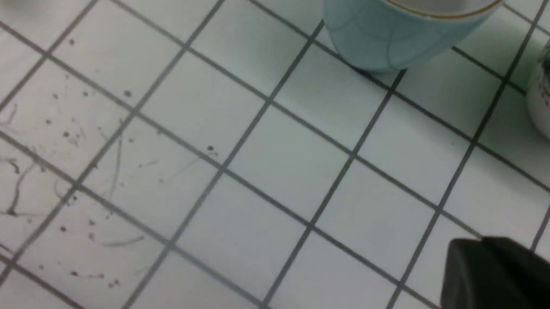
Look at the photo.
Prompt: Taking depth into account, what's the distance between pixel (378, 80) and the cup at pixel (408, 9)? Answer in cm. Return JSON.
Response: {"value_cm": 7.7}

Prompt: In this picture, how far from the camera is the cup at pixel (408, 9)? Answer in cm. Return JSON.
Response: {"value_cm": 17.0}

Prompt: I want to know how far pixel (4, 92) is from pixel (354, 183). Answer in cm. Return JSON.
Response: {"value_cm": 16.3}

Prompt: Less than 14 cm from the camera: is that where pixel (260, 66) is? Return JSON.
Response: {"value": false}

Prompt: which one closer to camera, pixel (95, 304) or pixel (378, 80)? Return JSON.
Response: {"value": "pixel (95, 304)"}

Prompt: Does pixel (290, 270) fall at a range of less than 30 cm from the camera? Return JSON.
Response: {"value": true}

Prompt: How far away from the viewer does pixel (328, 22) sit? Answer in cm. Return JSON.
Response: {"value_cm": 22.3}

